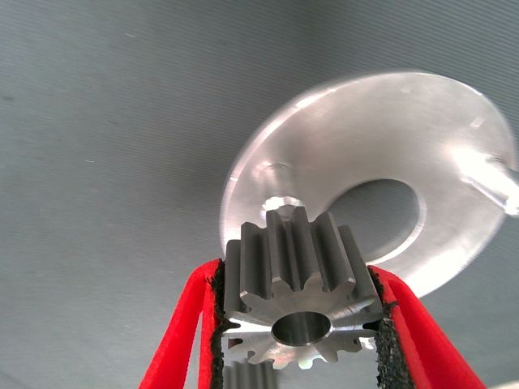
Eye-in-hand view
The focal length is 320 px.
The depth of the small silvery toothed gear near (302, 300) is 3 in.
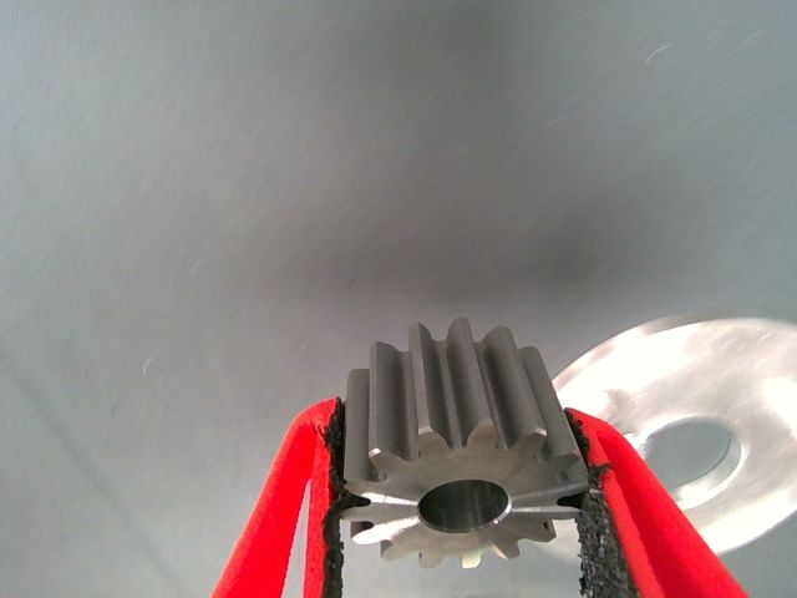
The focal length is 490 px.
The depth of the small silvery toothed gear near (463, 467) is 3 in.
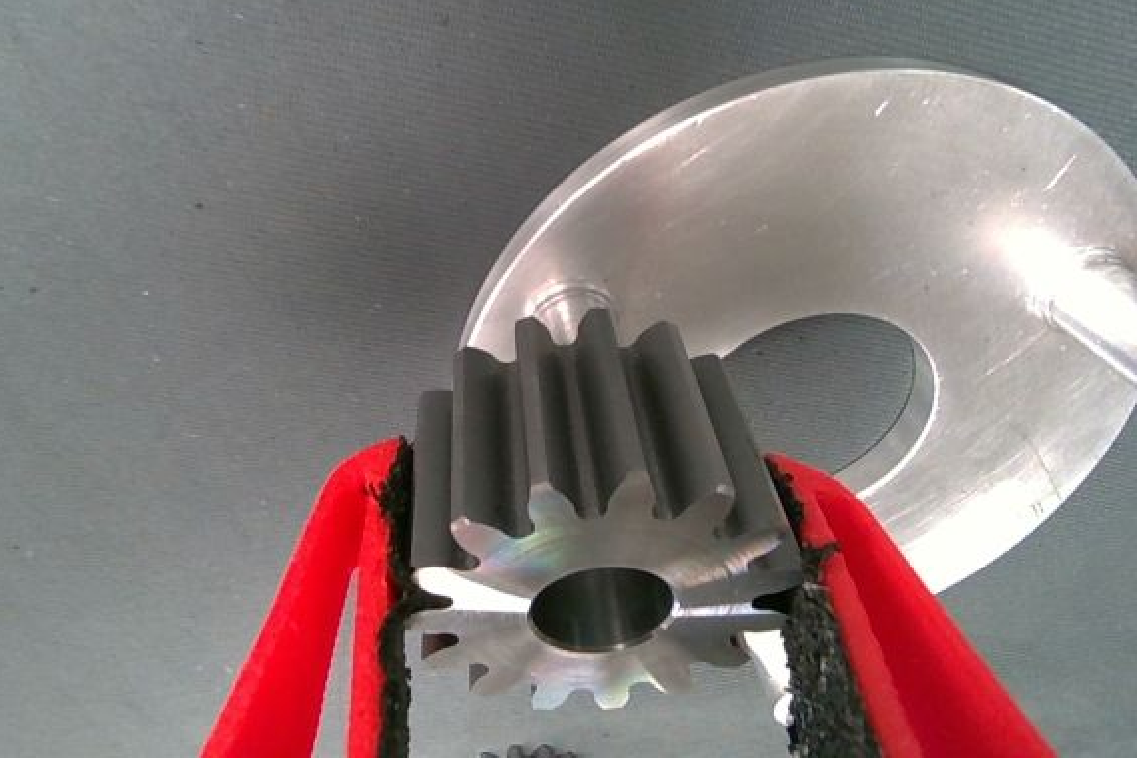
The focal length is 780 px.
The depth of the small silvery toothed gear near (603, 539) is 3 in.
